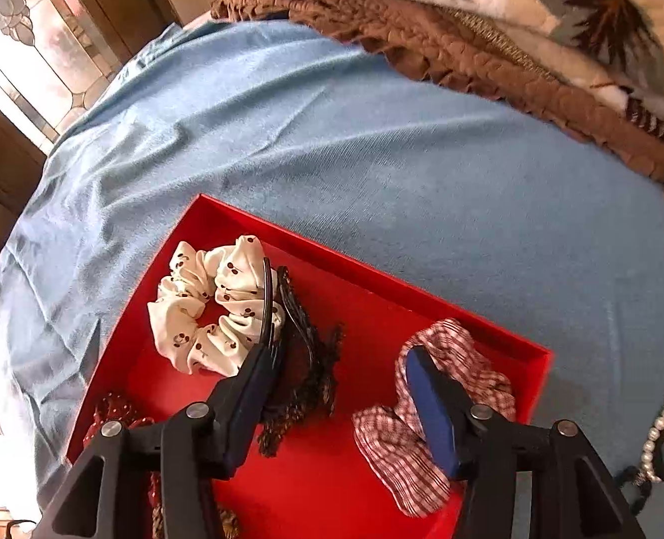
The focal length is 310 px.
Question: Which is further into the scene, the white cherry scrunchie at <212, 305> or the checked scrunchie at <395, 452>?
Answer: The white cherry scrunchie, I'd say.

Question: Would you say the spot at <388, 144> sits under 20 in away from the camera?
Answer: Yes

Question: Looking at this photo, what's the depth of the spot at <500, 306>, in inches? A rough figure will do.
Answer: 7 in or so.

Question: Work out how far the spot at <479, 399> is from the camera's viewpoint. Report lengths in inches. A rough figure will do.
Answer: The depth is 5 in.

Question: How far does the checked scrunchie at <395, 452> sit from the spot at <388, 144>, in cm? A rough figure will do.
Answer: It's about 21 cm.

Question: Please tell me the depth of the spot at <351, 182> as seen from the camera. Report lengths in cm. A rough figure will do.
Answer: Around 22 cm.

